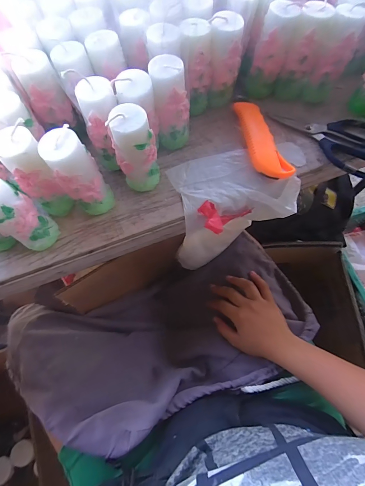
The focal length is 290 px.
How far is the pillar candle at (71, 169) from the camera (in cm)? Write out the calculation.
Edge pixels: (50, 131), (104, 213)
Actual size across the view: about 10.6 cm
Apparent size = sqrt((104 - 50)^2 + (213 - 131)^2) = 98 px
Depth = focal length * actual size / apparent size = 290 * 10.6 / 98 = 31.4 cm
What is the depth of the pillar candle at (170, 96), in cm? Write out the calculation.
Edge pixels: (164, 53), (180, 148)
Actual size across the view: about 11.4 cm
Apparent size = sqrt((180 - 164)^2 + (148 - 53)^2) = 96 px
Depth = focal length * actual size / apparent size = 290 * 11.4 / 96 = 34.4 cm
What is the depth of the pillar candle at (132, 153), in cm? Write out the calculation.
Edge pixels: (122, 103), (149, 191)
Actual size across the view: about 10.1 cm
Apparent size = sqrt((149 - 122)^2 + (191 - 103)^2) = 92 px
Depth = focal length * actual size / apparent size = 290 * 10.1 / 92 = 31.8 cm
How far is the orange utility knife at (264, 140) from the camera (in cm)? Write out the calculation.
Edge pixels: (235, 102), (281, 179)
Actual size across the view: about 11.9 cm
Apparent size = sqrt((281 - 235)^2 + (179 - 102)^2) = 90 px
Depth = focal length * actual size / apparent size = 290 * 11.9 / 90 = 38.3 cm
